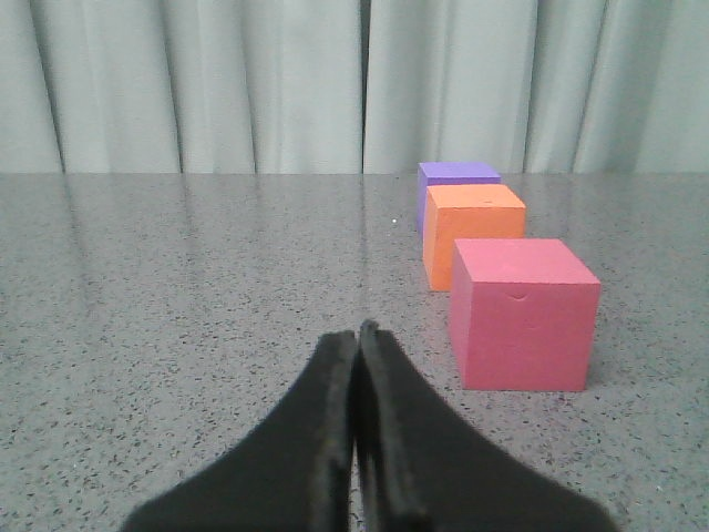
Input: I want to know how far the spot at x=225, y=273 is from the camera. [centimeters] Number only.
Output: 41.2
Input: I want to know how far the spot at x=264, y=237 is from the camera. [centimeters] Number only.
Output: 48.7
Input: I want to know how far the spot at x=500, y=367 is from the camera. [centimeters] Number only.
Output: 27.0
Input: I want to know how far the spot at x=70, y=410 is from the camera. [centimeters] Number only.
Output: 26.1
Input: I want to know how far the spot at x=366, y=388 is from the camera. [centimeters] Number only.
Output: 10.2
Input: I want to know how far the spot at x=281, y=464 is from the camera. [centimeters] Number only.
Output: 6.8
